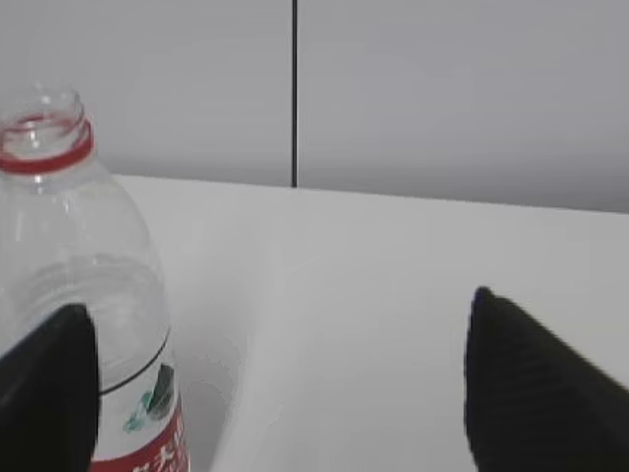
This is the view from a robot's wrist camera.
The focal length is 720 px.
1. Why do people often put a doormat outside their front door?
It lets people wipe dirt and water off their shoes before they come inside.
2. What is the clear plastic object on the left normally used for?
It is normally used for holding something to drink, such as water.
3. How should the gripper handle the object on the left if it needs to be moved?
Grip it gently around the body and keep it upright, so it isn't crushed and nothing spills.
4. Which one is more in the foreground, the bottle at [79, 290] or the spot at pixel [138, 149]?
the bottle at [79, 290]
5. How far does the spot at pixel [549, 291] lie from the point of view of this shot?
472 mm
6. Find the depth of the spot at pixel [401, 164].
571 mm
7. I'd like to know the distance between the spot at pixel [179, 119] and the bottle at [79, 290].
348 mm
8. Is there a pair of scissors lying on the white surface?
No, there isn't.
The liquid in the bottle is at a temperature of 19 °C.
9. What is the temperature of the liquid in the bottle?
The liquid is at 19 °C.
